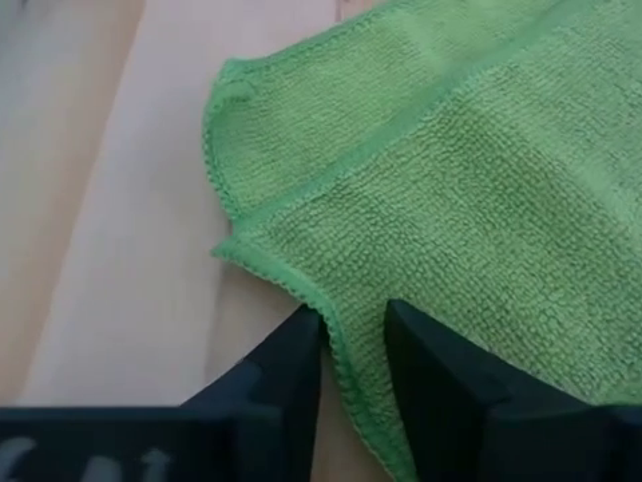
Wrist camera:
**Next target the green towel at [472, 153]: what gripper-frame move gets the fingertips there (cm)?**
Right 3.5cm / up 3.8cm / forward 2.7cm

